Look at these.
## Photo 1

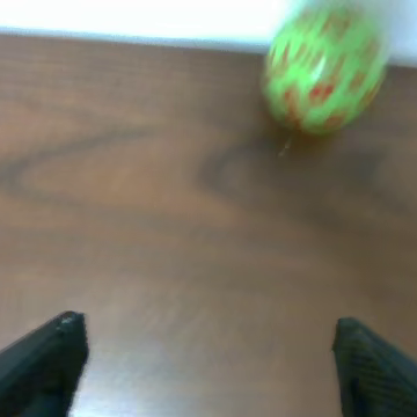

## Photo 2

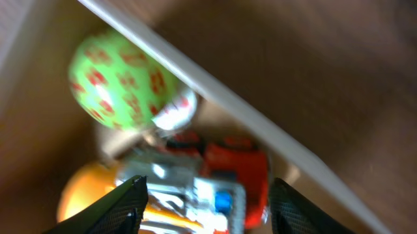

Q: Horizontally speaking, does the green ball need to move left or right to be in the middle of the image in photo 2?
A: Right
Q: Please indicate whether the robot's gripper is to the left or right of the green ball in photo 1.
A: Left
